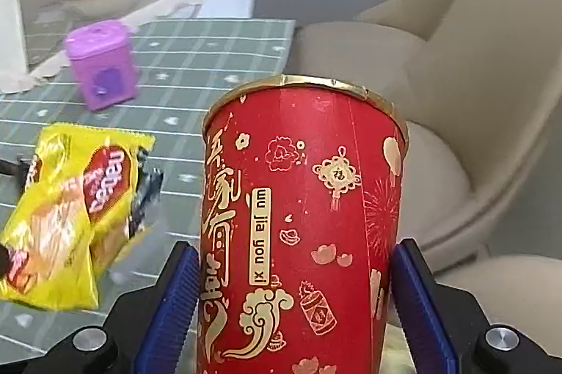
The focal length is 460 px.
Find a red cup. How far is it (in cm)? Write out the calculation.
Location: (303, 157)
Opposite edges: (201, 239), (393, 245)
Apparent size = √((393 - 201)² + (245 - 239)²) = 192 px
Actual size ≈ 5.2 cm
Depth = focal length · actual size / apparent size = 460 · 5.2 / 192 = 12.5 cm
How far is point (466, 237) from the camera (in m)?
0.735
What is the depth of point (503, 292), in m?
0.264
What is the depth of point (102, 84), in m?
0.530
